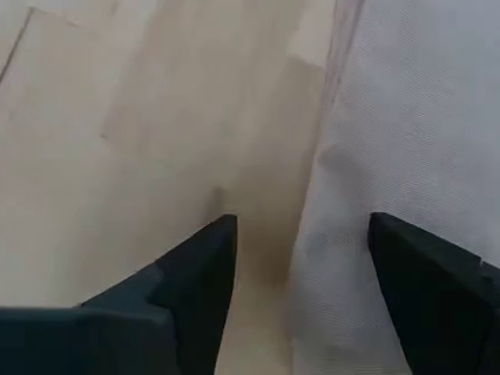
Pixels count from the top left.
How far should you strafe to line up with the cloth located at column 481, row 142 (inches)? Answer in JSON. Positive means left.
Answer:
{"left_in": -2.2}
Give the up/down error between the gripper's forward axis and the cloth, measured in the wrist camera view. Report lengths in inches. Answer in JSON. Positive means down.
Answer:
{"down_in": -0.9}
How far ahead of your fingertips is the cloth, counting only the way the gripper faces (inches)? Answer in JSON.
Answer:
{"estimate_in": 0.7}
